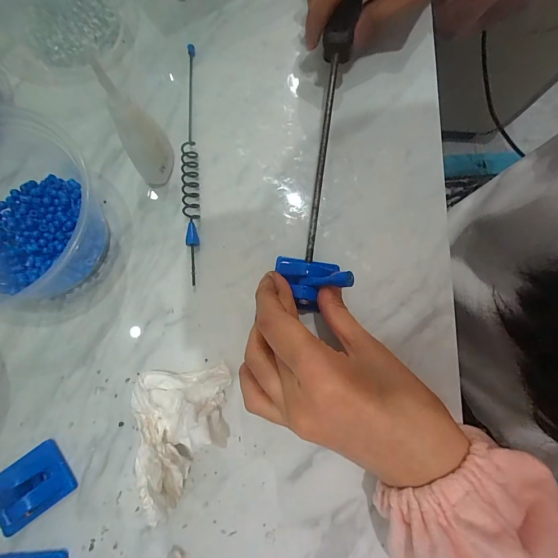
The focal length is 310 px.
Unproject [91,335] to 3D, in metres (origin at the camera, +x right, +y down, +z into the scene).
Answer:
(-0.125, 0.038, 0.208)

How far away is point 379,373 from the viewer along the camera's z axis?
0.155 meters

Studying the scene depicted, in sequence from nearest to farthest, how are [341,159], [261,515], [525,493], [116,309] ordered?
1. [525,493]
2. [261,515]
3. [116,309]
4. [341,159]

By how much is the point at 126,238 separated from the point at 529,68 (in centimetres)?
82.3

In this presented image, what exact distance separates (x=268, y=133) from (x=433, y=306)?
17.6cm

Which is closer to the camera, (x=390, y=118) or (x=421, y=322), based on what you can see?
(x=421, y=322)

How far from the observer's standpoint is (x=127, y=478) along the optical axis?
0.190m

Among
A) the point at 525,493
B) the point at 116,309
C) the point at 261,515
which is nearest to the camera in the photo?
the point at 525,493

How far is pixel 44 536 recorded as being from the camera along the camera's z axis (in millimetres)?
183

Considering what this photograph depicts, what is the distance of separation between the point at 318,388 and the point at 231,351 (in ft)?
0.275

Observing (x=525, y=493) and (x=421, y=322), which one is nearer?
(x=525, y=493)

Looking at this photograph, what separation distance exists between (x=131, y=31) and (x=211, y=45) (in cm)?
6.7

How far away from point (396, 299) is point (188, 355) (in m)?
0.147

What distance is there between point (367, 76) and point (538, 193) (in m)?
0.157

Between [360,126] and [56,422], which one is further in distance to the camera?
[360,126]

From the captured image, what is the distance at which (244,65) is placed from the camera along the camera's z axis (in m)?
0.249

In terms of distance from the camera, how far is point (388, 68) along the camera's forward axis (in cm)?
25.3

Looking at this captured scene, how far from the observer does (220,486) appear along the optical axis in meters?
0.191

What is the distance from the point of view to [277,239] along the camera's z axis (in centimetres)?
22.2

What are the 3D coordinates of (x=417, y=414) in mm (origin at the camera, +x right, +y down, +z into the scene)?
(65, 63, 145)

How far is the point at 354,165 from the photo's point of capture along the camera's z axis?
9.30 inches

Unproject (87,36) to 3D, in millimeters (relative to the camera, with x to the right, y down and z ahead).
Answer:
(-152, -193, 247)

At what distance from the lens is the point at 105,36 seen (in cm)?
24.8
